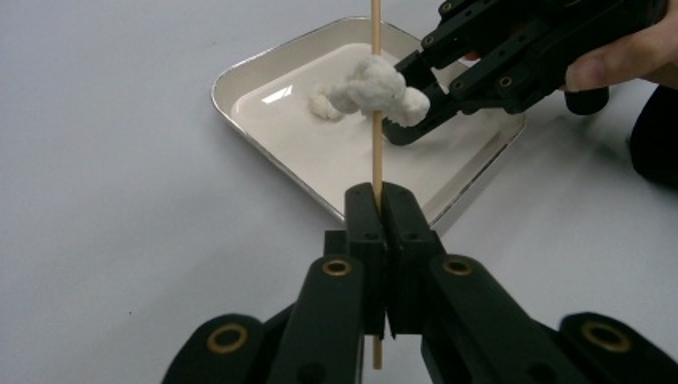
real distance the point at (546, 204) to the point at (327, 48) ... 0.178 m
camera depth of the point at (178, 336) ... 0.136 m
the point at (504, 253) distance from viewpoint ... 0.173 m
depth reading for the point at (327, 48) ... 0.253 m
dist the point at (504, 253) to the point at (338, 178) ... 0.093 m
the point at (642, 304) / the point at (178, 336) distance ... 0.209 m
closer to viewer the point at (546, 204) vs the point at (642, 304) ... The point at (642, 304)
